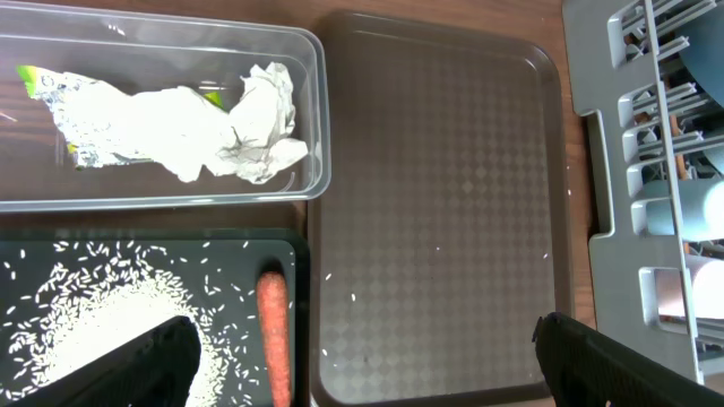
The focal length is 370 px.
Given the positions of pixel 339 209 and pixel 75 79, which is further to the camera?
pixel 339 209

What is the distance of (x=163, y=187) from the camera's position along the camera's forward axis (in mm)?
331

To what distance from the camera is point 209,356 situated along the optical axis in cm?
32.4

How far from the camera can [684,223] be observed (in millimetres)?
367

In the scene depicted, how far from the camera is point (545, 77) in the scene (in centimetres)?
45.9

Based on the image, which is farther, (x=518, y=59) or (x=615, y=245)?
(x=518, y=59)

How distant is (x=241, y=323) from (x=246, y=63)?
231mm

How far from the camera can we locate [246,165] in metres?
0.321

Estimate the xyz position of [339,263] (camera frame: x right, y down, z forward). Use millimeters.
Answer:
(-24, 59, 365)

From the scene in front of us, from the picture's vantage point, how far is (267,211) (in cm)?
35.2

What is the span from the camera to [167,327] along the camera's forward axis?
0.275ft

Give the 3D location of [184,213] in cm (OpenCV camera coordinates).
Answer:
(-16.2, 0.8, 33.2)

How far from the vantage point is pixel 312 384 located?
0.344m

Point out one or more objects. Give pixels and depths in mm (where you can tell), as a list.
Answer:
- carrot [272,328]: 320 mm
- green-and-yellow wrapper [46,84]: 268 mm
- clear tub [317,113]
- dark brown serving tray [440,204]: 403 mm
- black tray [226,254]: 337 mm

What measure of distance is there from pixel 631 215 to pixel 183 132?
1.516ft

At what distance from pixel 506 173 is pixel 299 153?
0.251 meters

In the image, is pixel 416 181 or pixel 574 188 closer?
pixel 416 181

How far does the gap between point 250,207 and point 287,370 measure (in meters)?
0.152
